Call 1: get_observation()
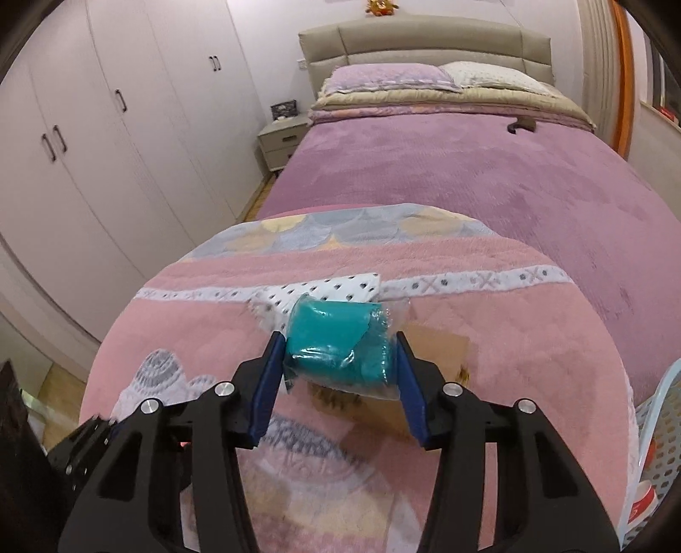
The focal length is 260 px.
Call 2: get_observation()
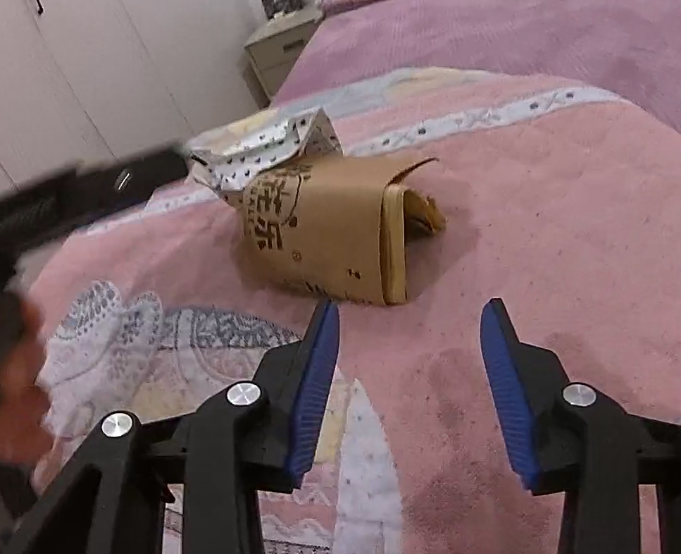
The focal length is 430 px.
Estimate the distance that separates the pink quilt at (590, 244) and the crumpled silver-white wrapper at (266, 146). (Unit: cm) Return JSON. {"answer_cm": 16.0}
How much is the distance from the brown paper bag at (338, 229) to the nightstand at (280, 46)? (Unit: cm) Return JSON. {"answer_cm": 197.1}
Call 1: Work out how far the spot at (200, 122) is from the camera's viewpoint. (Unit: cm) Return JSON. {"answer_cm": 116.2}
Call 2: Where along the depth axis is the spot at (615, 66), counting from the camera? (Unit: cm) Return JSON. {"answer_cm": 51.8}
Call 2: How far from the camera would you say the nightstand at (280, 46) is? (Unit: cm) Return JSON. {"answer_cm": 181.7}
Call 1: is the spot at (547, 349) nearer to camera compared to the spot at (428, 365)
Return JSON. {"answer": false}
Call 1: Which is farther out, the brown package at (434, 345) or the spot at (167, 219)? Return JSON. {"answer": "spot at (167, 219)"}
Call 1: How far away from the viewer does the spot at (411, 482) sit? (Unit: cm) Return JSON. {"answer_cm": 11.2}
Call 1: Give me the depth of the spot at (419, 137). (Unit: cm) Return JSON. {"answer_cm": 84.3}
